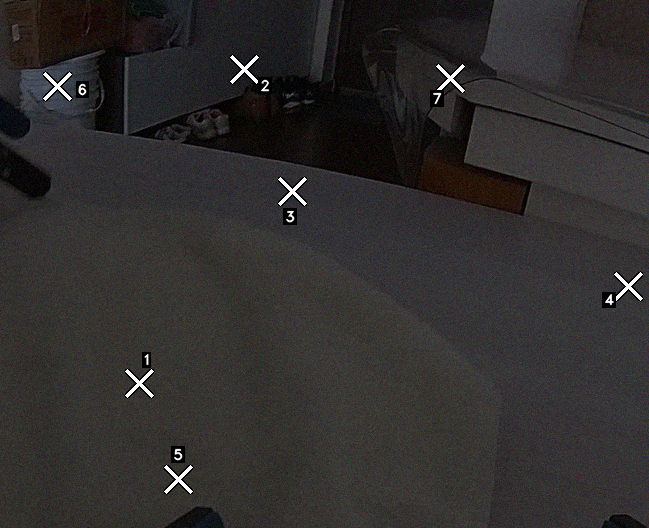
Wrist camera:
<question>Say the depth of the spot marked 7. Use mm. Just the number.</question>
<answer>391</answer>
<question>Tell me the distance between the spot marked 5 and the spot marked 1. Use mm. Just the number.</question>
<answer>47</answer>
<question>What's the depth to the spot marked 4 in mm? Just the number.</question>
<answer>318</answer>
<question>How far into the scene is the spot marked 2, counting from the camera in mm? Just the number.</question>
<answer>2848</answer>
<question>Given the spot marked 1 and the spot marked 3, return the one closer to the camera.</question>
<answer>spot marked 1</answer>
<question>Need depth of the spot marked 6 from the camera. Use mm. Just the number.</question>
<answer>1906</answer>
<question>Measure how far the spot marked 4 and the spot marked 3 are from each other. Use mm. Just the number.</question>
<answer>215</answer>
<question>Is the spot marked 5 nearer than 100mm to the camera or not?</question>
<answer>nope</answer>
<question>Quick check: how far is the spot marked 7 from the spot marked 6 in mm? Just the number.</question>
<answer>1887</answer>
